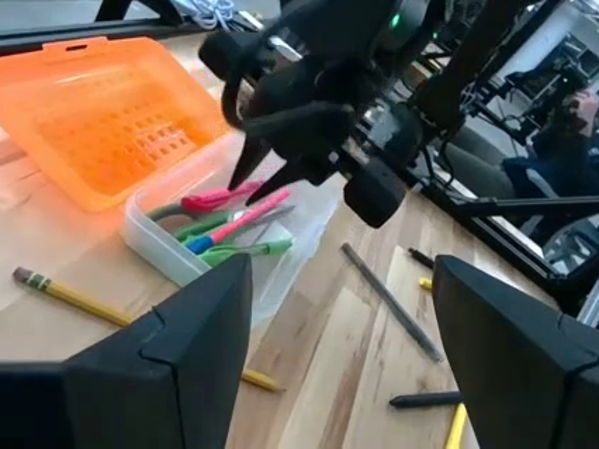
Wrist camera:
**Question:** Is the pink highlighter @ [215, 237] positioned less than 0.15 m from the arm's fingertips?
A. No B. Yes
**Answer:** A.

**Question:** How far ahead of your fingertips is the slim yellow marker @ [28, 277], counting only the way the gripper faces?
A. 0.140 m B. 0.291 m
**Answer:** A.

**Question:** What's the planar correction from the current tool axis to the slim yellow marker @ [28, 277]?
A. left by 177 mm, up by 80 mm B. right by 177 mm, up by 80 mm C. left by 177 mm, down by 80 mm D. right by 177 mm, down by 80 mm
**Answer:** C.

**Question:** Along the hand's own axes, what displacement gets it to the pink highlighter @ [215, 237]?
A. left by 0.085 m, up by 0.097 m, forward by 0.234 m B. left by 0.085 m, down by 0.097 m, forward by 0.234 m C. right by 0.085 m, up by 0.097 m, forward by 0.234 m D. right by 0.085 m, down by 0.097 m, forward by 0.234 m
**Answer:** B.

